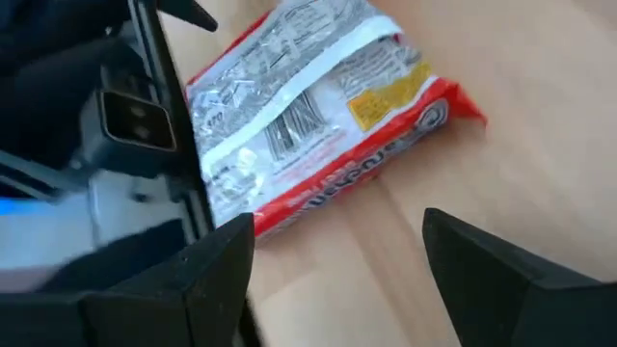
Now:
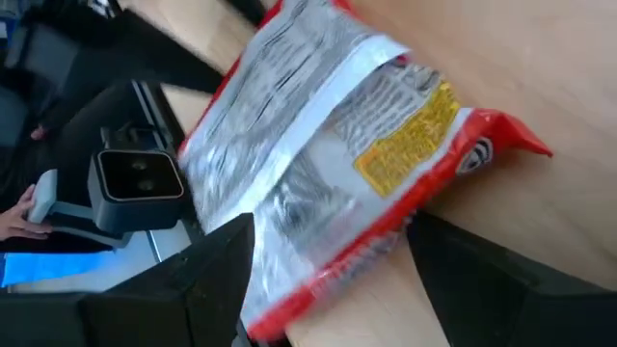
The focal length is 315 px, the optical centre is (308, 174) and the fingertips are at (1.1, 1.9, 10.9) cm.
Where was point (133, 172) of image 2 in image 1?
[132, 116]
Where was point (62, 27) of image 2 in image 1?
out of view
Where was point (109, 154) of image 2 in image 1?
[111, 95]
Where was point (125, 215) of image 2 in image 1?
[116, 155]
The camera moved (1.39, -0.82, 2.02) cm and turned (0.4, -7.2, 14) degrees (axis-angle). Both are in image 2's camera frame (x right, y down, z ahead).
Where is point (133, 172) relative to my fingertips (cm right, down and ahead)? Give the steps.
Match in image 1: (132, 116)
Lens distortion: small
Without the rotation = (132, 116) rotated by (-0.4, 7.2, -14) degrees = (173, 159)
Disparity in x = 173 - 133 = 40 px
Pixels from centre = 173 - 308 = -135 px
Depth = (focal length * move right - pixels from centre * move ahead) / disparity = (315 * 1.39 - (-135) * 2.02) / 40 = (437.85 - (-272.7)) / 40 = 710.55 / 40 = 17.8 cm
Right of the camera = (x - centre x) * depth / focal length = (133 - 308) * 17.8 / 315 = -9.9 cm
Down from the camera = (y - centre y) * depth / focal length = (172 - 174) * 17.8 / 315 = -0.1 cm
Offset = (right, down, depth) - fingertips = (-9.9, -0.1, 17.8) - (1.1, 1.9, 10.9) = (-11.0, -2.0, 6.9) cm
If I closed now, would that point be between the fingertips? no
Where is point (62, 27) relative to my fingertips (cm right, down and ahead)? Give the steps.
Match in image 1: out of view, so can't triangulate
Depth: about 11.9 cm
Right of the camera: about -9.5 cm
Down from the camera: about -5.6 cm
Offset = (right, down, depth) - fingertips = (-9.5, -5.6, 11.9) - (1.1, 1.9, 10.9) = (-10.6, -7.5, 1.0) cm
If I closed now, would that point be between the fingertips? no
